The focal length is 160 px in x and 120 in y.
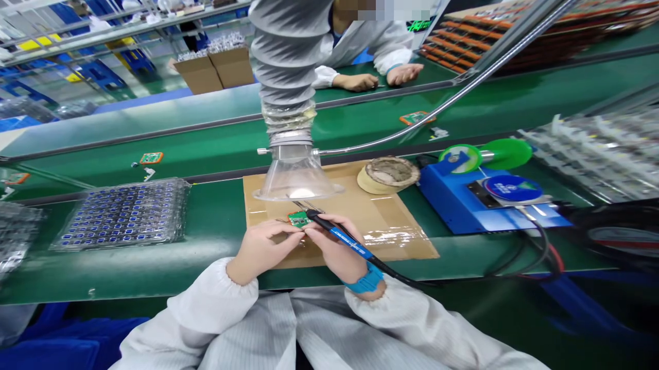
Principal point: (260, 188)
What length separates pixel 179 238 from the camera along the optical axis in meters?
0.414

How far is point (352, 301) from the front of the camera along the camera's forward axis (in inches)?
10.41

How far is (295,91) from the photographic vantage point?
0.215 m

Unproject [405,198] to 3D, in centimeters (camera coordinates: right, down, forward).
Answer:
(35.3, 3.3, 39.9)

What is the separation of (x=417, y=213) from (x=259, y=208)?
37.2cm

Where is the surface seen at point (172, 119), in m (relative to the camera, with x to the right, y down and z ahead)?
(-0.434, -0.440, 0.799)

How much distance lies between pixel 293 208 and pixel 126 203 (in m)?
0.463

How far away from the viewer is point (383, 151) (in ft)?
3.406

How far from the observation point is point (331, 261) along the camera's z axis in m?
0.253

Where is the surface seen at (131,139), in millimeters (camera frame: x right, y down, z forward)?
(-531, -264, 669)

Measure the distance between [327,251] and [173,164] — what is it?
609 mm

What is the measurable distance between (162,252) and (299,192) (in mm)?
395

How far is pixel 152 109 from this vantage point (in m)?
0.834

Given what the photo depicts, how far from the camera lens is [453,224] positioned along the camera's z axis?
1.079 feet

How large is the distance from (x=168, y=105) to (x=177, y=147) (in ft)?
1.355

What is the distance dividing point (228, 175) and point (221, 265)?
0.305m

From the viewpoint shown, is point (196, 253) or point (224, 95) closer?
point (196, 253)

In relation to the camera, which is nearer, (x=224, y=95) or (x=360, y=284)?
(x=360, y=284)

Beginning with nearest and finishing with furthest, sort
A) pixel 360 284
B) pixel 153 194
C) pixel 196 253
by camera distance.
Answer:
pixel 360 284
pixel 196 253
pixel 153 194

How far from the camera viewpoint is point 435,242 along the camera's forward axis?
337 millimetres

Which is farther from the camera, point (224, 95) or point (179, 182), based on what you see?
point (224, 95)

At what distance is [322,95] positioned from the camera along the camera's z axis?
2.283 ft

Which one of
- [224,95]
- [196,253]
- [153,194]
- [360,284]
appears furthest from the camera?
[224,95]
